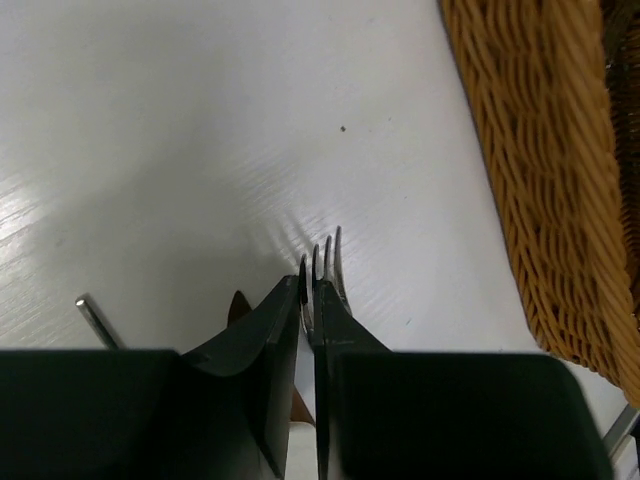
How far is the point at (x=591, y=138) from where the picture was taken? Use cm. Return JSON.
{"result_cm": 13.6}

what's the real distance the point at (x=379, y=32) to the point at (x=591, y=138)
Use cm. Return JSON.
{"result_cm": 8.7}

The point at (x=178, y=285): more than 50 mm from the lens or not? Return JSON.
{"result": true}

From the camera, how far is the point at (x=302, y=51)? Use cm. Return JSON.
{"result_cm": 13.9}

